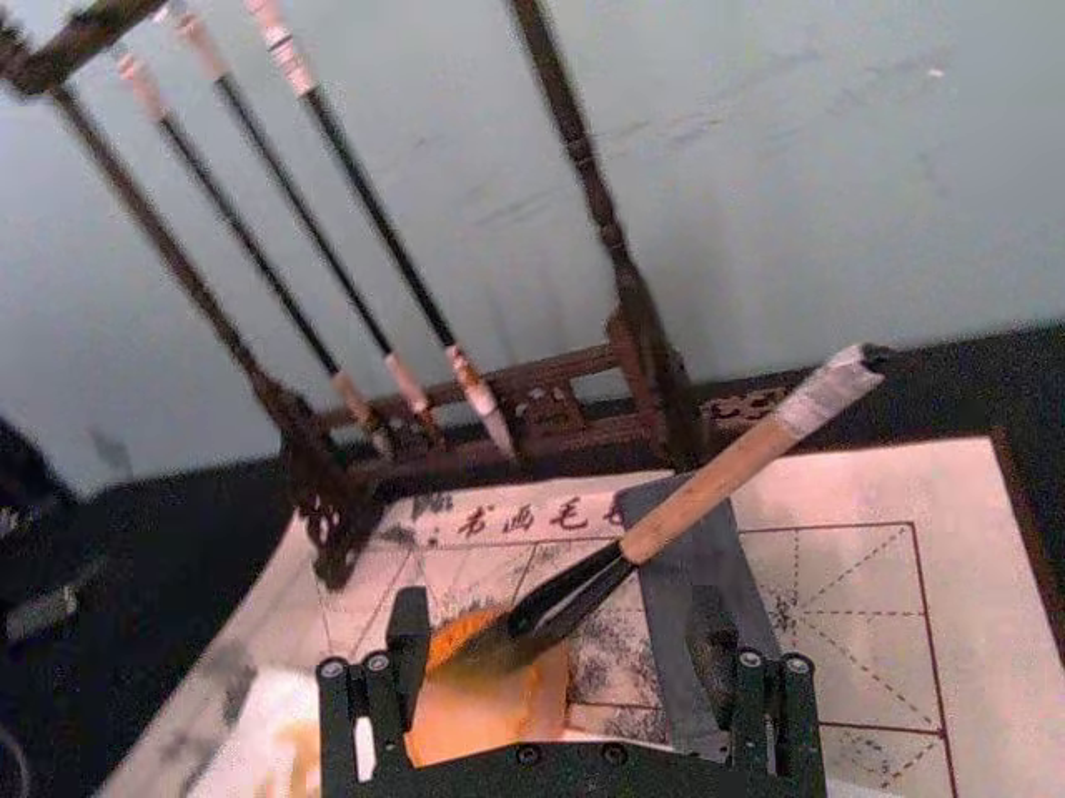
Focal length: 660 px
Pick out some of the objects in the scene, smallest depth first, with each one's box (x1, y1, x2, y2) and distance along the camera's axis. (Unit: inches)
- gray cloth strip: [617, 475, 780, 761]; 10.2 in
- calligraphy practice sheet: [103, 439, 1065, 798]; 11.1 in
- wooden handle paint brush: [433, 344, 887, 687]; 11.6 in
- orange sponge: [406, 607, 569, 766]; 12.2 in
- dark wooden brush stand: [0, 0, 711, 587]; 18.1 in

